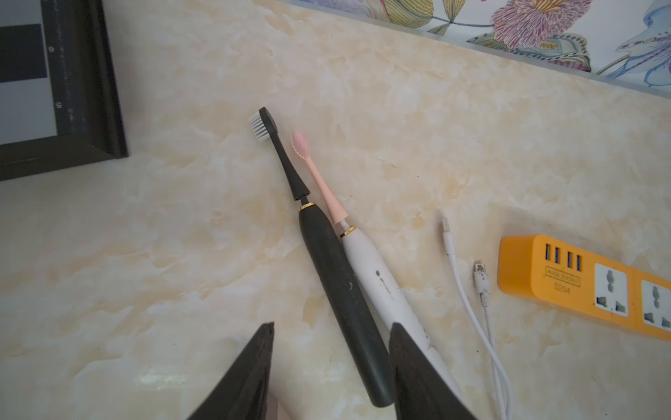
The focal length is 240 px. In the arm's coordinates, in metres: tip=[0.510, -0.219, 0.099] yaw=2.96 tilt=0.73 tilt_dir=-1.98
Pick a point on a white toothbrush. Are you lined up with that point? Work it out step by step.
White toothbrush: at (377, 280)
Where the gripper would land if lowered vertically: (309, 305)
Offset right in the image ≈ 0.046 m
Offset up in the image ≈ 0.018 m
Image right, in the arm's axes = (cos(yaw), sin(yaw)) = (cos(2.96), sin(2.96)) = (-0.984, 0.181)
Image up, in the arm's axes = (-sin(yaw), cos(yaw)) = (-0.181, -0.984)
Move = offset right × image right + offset up × image up = 0.046 × (-0.984, 0.181) + 0.018 × (-0.181, -0.984) = (-0.049, -0.009) m
Goal = tip + move = (0.510, -0.219) + (-0.049, -0.009) = (0.461, -0.228) m
Distance to move = √((-0.049)² + (-0.009)²) = 0.050 m
Lined up (within 0.02 m)? 0.050 ≥ 0.02, so no
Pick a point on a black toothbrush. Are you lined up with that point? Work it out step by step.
Black toothbrush: at (334, 277)
Where the gripper would land if lowered vertically: (309, 305)
Offset right in the image ≈ 0.015 m
Offset up in the image ≈ 0.020 m
Image right, in the arm's axes = (cos(yaw), sin(yaw)) = (cos(2.96), sin(2.96)) = (-0.984, 0.181)
Image up, in the arm's axes = (-sin(yaw), cos(yaw)) = (-0.181, -0.984)
Move = offset right × image right + offset up × image up = 0.015 × (-0.984, 0.181) + 0.020 × (-0.181, -0.984) = (-0.018, -0.017) m
Goal = tip + move = (0.510, -0.219) + (-0.018, -0.017) = (0.492, -0.236) m
Distance to move = √((-0.018)² + (-0.017)²) = 0.025 m
Lined up (within 0.02 m)? 0.025 ≥ 0.02, so no
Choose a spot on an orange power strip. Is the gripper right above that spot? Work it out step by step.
Orange power strip: at (565, 277)
Where the gripper would land if lowered vertically: (309, 305)
Offset right in the image ≈ 0.203 m
Offset up in the image ≈ 0.019 m
Image right, in the arm's axes = (cos(yaw), sin(yaw)) = (cos(2.96), sin(2.96)) = (-0.984, 0.181)
Image up, in the arm's axes = (-sin(yaw), cos(yaw)) = (-0.181, -0.984)
Move = offset right × image right + offset up × image up = 0.203 × (-0.984, 0.181) + 0.019 × (-0.181, -0.984) = (-0.203, 0.018) m
Goal = tip + move = (0.510, -0.219) + (-0.203, 0.018) = (0.307, -0.201) m
Distance to move = √((-0.203)² + 0.018²) = 0.204 m
Lined up (within 0.02 m)? 0.204 ≥ 0.02, so no
